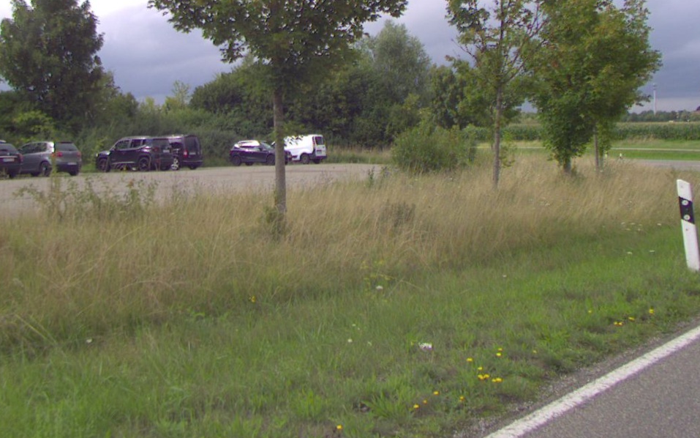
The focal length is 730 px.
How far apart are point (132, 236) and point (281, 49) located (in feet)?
10.0

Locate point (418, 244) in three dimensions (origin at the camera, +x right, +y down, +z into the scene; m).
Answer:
(0.84, 0.29, 9.76)

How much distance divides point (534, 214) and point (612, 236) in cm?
134

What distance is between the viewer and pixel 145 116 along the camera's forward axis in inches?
1651

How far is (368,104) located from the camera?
182 feet

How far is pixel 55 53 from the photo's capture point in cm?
3919

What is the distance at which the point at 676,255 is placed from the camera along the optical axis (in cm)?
1000

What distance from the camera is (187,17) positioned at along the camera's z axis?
9.79 meters

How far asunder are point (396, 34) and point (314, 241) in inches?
2044

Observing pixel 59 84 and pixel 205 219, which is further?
pixel 59 84

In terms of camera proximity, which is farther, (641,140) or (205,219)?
(641,140)

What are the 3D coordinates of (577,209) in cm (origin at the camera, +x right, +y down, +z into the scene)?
(424, -23, 1479)

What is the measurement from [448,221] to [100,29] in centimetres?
3573

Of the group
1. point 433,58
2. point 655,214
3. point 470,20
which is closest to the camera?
point 655,214

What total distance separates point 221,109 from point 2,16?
19002 millimetres

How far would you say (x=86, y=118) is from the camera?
40580 mm

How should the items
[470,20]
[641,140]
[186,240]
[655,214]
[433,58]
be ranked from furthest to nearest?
[641,140] > [433,58] > [470,20] > [655,214] > [186,240]

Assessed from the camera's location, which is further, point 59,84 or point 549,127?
point 59,84

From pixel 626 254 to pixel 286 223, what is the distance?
4.44 meters

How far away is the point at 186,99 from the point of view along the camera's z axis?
2226 inches

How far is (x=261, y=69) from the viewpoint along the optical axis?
31.8 ft

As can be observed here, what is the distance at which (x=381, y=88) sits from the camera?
56396 mm

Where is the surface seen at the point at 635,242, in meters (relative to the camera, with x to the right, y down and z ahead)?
(4.22, 0.28, 11.93)
